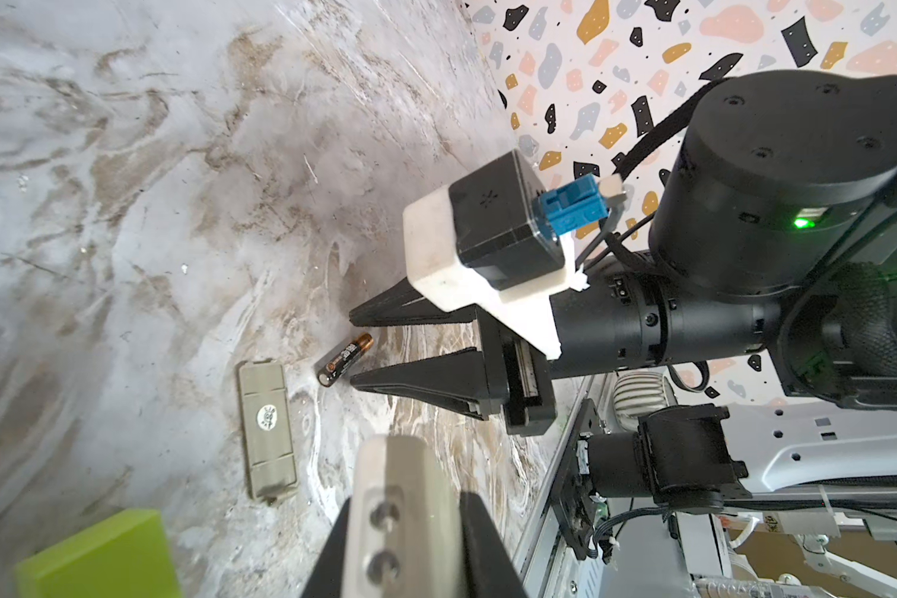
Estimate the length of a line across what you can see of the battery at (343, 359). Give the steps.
Real size ≈ 4.2 cm
Edge pixels: (319, 382), (369, 335)
Apparent size = sqrt((369 - 319)^2 + (382 - 335)^2) = 69 px
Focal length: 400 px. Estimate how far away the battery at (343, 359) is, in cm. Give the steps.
Depth = focal length * real size / apparent size = 400 * 4.2 / 69 = 24.3 cm
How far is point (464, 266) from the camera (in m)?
0.120
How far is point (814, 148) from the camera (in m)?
0.123
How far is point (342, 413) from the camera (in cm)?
22.6
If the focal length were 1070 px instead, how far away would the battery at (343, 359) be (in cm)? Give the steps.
Depth = focal length * real size / apparent size = 1070 * 4.2 / 69 = 65.1 cm
